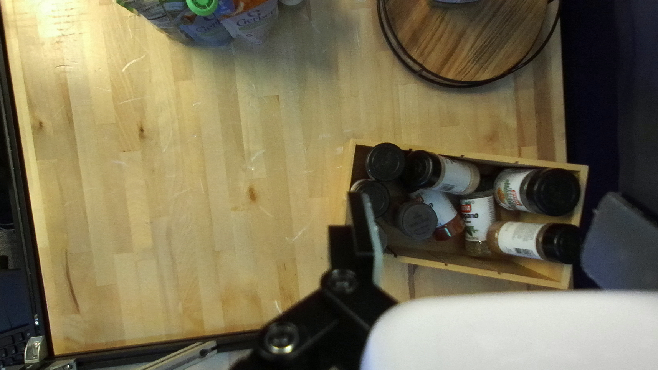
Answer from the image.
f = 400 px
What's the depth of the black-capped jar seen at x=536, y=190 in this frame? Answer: 45 cm.
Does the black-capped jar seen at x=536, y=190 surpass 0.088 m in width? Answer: No.
